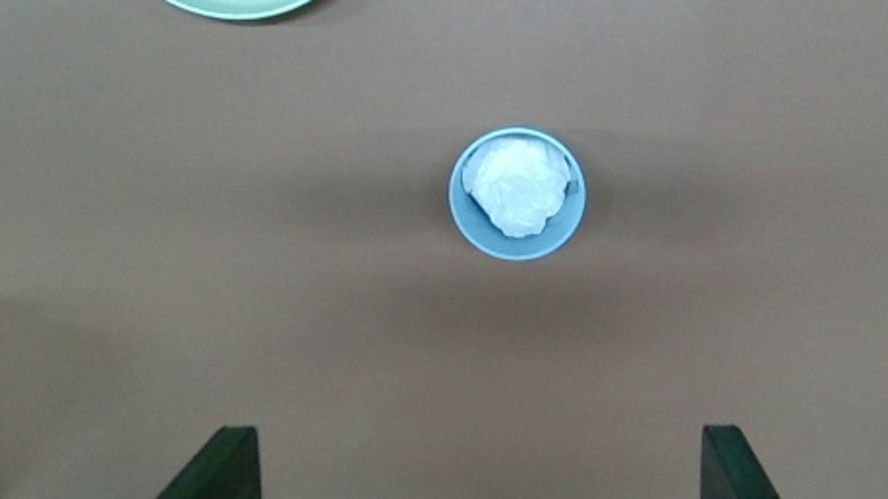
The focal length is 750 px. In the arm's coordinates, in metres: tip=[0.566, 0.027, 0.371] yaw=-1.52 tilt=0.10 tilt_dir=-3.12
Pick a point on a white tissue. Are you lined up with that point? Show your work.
White tissue: pixel (517, 178)
Where the gripper would land: (516, 159)
Gap right in the picture: about 0.001 m
Gap up in the picture: about -0.012 m
Picture right, in the arm's axes = (cos(yaw), sin(yaw)) = (cos(-1.52), sin(-1.52)) = (0.051, -0.999)
Picture up, in the arm's axes = (-sin(yaw), cos(yaw)) = (0.999, 0.051)
Move = gap right * picture right + gap up * picture up = 0.001 * (0.051, -0.999) + (-0.012) * (0.999, 0.051) = (-0.012, -0.002) m
New position = tip + move = (0.566, 0.027) + (-0.012, -0.002) = (0.554, 0.025) m
Length of the move = sqrt((-0.012)^2 + (-0.002)^2) = 0.012 m
Lined up (within 0.02 m)? 0.012 < 0.02, so yes
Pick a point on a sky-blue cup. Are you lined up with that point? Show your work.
Sky-blue cup: pixel (471, 217)
Where the gripper would land: (516, 159)
Gap right in the picture: about -0.030 m
Gap up in the picture: about -0.039 m
Picture right, in the arm's axes = (cos(yaw), sin(yaw)) = (cos(-1.52), sin(-1.52)) = (0.051, -0.999)
Picture up, in the arm's axes = (-sin(yaw), cos(yaw)) = (0.999, 0.051)
Move = gap right * picture right + gap up * picture up = -0.030 * (0.051, -0.999) + (-0.039) * (0.999, 0.051) = (-0.040, 0.028) m
New position = tip + move = (0.566, 0.027) + (-0.040, 0.028) = (0.526, 0.055) m
Length of the move = sqrt((-0.040)^2 + 0.028^2) = 0.049 m
Lined up (within 0.02 m)? 0.049 >= 0.02, so no
